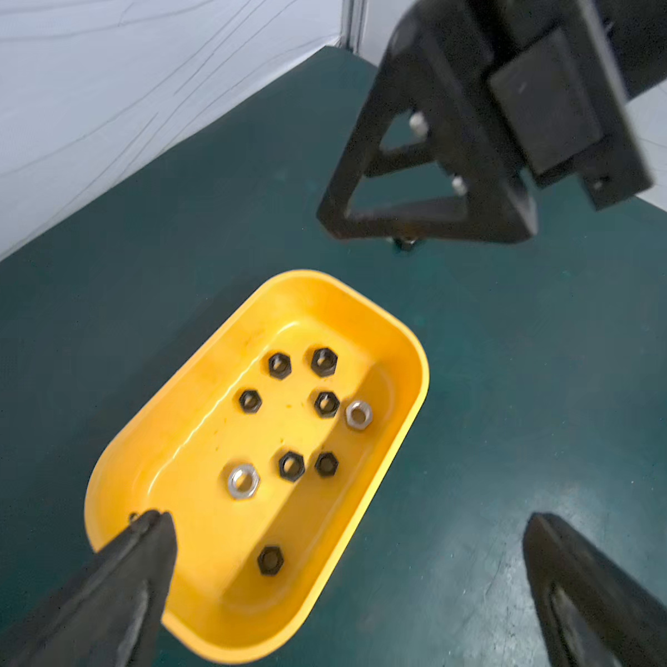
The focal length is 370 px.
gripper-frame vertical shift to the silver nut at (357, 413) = 5.3 inches down
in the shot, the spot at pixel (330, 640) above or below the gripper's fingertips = below
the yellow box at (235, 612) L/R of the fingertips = left
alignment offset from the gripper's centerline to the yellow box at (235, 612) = 3.1 inches to the left; 7.8 inches down
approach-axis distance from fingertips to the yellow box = 3.3 inches
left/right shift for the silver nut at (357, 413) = 0.3 inches to the right
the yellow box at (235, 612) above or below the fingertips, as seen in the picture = below
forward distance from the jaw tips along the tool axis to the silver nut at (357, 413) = 8.1 inches
